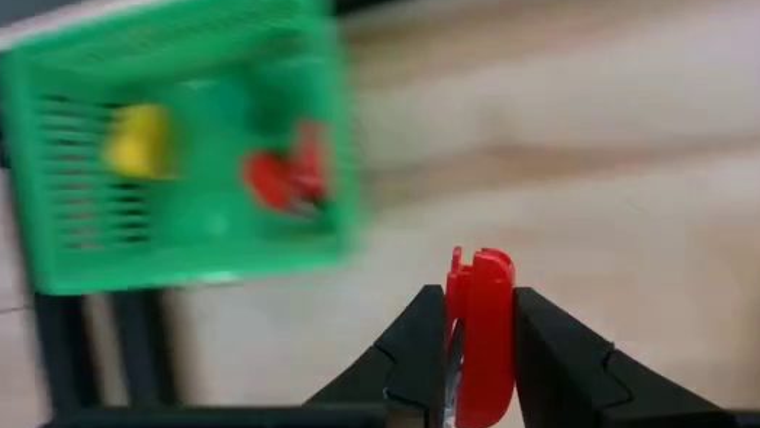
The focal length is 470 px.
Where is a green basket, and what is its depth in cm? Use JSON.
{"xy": [224, 54], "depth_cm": 22.5}
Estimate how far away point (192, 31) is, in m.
0.200
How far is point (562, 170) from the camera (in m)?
0.211
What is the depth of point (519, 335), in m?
0.086
